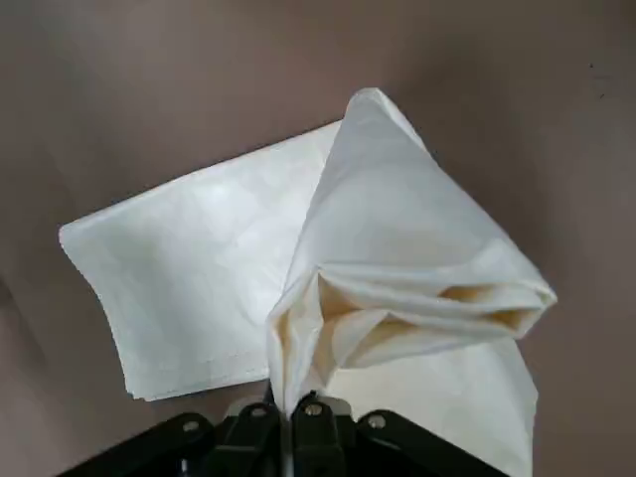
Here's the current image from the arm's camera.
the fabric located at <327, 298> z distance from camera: 17.9 centimeters
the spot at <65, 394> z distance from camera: 49.7 centimeters
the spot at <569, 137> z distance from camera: 35.1 centimeters
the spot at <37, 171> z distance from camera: 46.1 centimeters
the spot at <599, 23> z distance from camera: 33.6 centimeters
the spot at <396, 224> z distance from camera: 20.4 centimeters
